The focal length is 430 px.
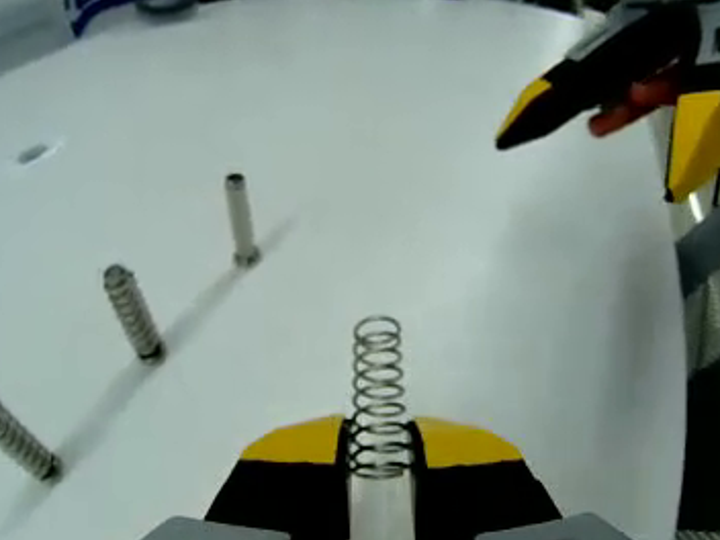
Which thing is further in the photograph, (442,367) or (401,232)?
(401,232)

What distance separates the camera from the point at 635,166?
1.216ft

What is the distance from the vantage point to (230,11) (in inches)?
37.40

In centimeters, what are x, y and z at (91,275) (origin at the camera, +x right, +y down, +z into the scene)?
(-17.4, 0.8, 24.3)

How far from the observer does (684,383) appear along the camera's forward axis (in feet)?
0.621

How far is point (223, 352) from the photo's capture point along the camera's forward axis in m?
0.210

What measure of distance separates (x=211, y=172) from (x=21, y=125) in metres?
0.353

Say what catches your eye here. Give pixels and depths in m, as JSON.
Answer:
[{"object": "bare pin", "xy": [242, 219], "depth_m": 0.236}]

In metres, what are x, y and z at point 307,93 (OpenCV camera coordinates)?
(-0.061, -0.202, 0.468)

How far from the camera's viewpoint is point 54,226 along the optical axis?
276mm

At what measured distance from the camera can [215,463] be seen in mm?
167

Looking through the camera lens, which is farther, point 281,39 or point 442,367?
point 281,39

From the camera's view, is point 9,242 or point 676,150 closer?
point 676,150

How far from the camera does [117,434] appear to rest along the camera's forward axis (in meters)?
0.169

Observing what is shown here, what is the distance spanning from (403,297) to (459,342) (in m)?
0.042

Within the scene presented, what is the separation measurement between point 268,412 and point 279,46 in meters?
0.629

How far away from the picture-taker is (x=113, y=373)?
7.61 inches

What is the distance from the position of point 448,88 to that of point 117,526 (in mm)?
534
